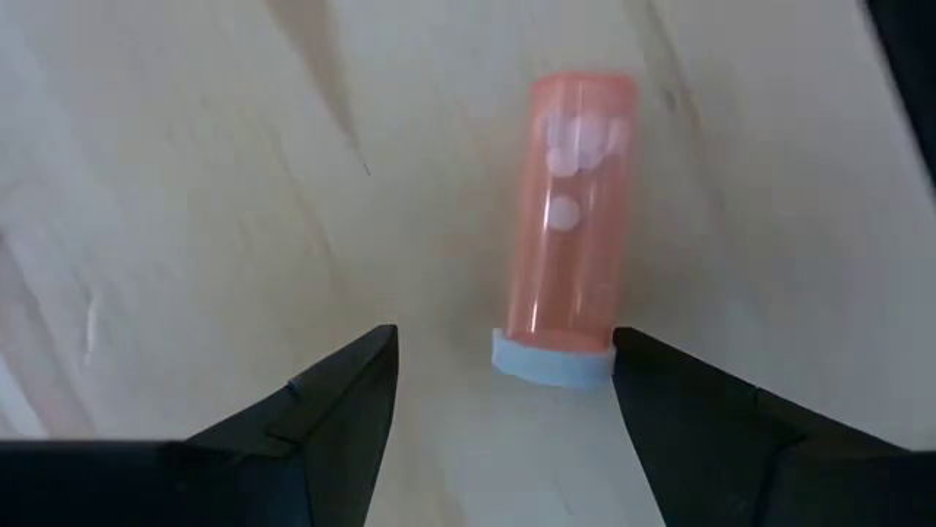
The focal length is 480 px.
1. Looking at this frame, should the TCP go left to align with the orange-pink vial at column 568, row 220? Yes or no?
no
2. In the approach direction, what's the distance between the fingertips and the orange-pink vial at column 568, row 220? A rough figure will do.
1 cm from the fingertips.
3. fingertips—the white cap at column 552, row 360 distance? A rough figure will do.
1 cm, roughly.
